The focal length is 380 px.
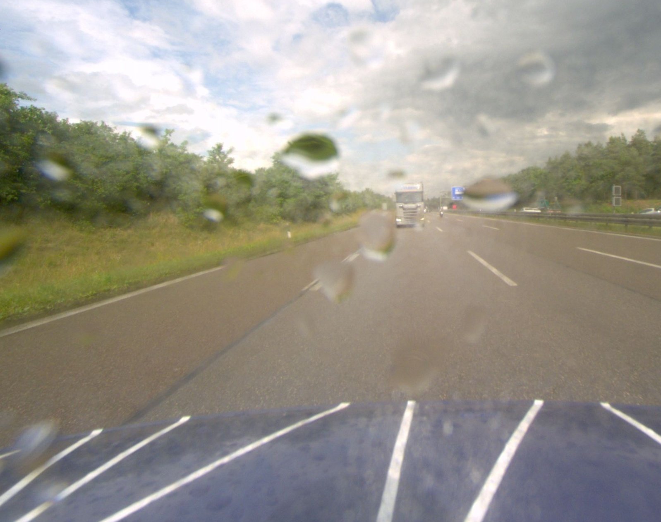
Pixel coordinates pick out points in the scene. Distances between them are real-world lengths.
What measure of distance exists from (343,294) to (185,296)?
331 cm

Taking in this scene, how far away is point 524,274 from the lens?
8147 millimetres

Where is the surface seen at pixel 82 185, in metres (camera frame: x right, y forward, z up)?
(-9.78, 17.86, 3.25)

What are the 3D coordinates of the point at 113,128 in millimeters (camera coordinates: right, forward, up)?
(-11049, 22275, 7175)

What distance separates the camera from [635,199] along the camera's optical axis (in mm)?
64380

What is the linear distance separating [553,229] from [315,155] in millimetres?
30712

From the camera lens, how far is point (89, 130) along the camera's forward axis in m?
20.8

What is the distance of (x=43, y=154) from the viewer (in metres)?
17.6

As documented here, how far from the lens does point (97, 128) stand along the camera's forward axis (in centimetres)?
2197

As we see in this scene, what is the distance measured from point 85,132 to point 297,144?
24951 millimetres

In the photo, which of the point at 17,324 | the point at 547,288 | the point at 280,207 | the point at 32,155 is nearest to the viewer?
the point at 547,288

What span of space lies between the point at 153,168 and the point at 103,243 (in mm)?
5776

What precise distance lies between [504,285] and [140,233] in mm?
18035

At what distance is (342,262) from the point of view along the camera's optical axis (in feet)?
40.1

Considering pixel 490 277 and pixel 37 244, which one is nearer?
pixel 490 277

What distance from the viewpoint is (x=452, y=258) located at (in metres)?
11.5

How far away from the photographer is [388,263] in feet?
37.4

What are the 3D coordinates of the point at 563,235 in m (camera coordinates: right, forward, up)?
(11.67, 16.81, 1.14)

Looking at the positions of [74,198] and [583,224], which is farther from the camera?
[583,224]

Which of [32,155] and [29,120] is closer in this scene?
[29,120]

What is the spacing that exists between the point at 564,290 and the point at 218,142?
33890 millimetres

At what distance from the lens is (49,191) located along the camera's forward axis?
17.7 meters

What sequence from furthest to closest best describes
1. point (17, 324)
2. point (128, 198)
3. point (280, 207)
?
point (280, 207) → point (128, 198) → point (17, 324)
